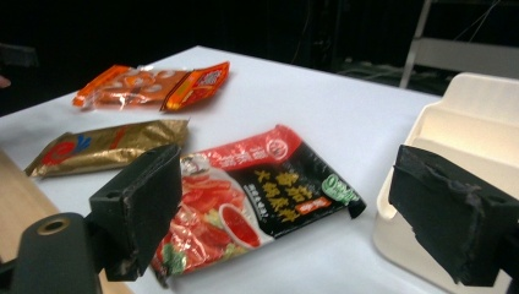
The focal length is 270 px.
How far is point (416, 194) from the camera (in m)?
0.076
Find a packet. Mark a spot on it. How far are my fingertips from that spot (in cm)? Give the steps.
Where the fingertips would meet: at (279, 162), depth ≈ 11.2 cm
Packet: at (99, 150), depth ≈ 33.5 cm
Forward = object depth - fingertip depth = 33.5 - 11.2 = 22.3 cm
Right of the fingertips ≈ -21.0 cm
Down from the fingertips ≈ -0.2 cm
Total distance = sqrt(forward^2 + right^2 + down^2) = sqrt(22.3^2 + (-21.0)^2 + (-0.2)^2) = 30.6 cm
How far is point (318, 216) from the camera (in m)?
0.238
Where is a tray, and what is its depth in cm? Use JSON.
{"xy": [465, 128], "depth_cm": 29.8}
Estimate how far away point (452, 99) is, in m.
0.319
